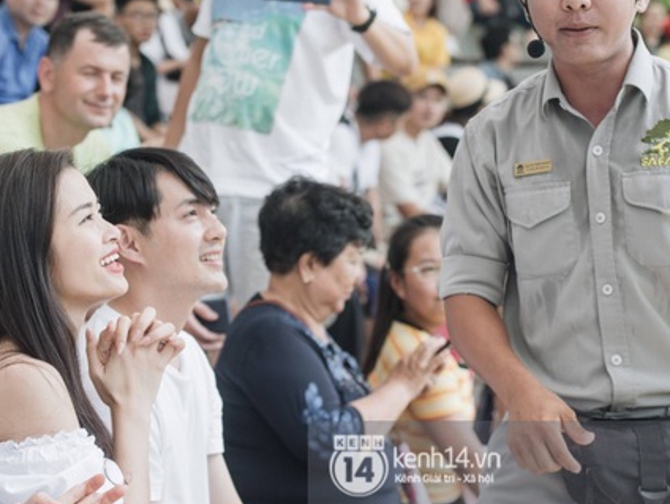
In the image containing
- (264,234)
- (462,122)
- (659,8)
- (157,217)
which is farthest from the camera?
(659,8)

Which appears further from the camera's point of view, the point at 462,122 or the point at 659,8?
the point at 659,8

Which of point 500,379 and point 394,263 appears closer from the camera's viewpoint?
point 500,379

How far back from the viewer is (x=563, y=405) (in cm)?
274

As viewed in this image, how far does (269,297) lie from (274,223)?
237 mm

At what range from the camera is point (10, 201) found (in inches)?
117

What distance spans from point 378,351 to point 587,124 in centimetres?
222

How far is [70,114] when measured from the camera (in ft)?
15.4

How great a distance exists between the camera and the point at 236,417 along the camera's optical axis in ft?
13.4

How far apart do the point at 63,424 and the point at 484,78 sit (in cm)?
683

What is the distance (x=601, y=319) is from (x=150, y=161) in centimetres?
128

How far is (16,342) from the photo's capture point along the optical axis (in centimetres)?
290

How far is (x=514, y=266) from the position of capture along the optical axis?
2.97 m

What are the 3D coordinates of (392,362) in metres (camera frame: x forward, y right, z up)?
(4.94, 0.19, -0.37)

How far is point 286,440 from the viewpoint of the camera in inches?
157

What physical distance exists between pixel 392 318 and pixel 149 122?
302 cm

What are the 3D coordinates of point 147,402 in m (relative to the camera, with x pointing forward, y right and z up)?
(2.89, -0.37, -0.29)

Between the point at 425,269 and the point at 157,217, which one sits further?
the point at 425,269

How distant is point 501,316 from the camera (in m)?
2.99

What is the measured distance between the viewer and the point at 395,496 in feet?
13.7

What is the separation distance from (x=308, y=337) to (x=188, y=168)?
0.79 meters

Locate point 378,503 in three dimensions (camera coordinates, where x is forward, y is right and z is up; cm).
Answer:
(406, 12, -69)

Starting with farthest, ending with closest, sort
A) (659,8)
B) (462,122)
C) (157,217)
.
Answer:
(659,8) → (462,122) → (157,217)
